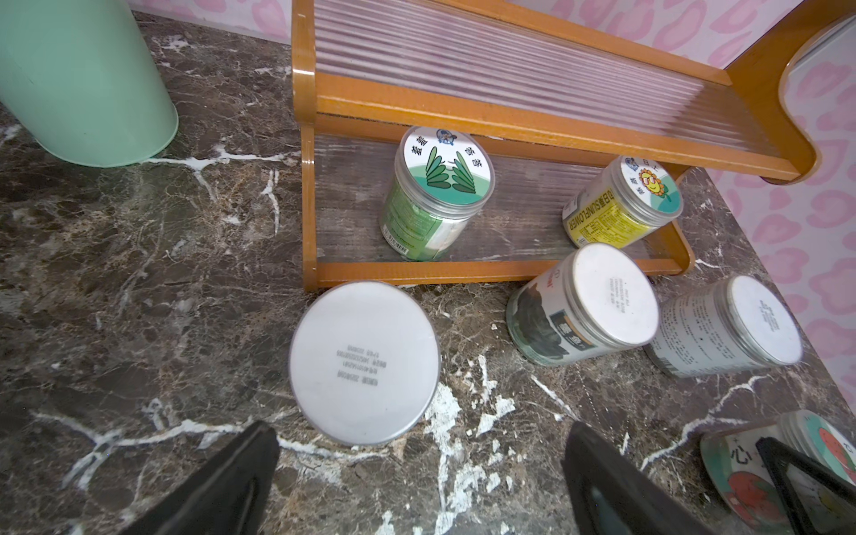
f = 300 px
To pick up the sunflower jar at pixel (625, 203), how wide is it across?

The breadth of the sunflower jar at pixel (625, 203) is about 3.1 inches.

What's the distance to the sunflower jar at pixel (625, 203) from the camera position?

The image puts the sunflower jar at pixel (625, 203) at a depth of 12.1 inches.

Let me know the depth of the leaf jar at pixel (440, 185).

The distance from the camera to the leaf jar at pixel (440, 185) is 9.0 inches.

What is the direct line distance between the leaf jar at pixel (440, 185) and the sunflower jar at pixel (625, 203)?

A string stretched from the leaf jar at pixel (440, 185) to the sunflower jar at pixel (625, 203) would measure 8.4 inches.

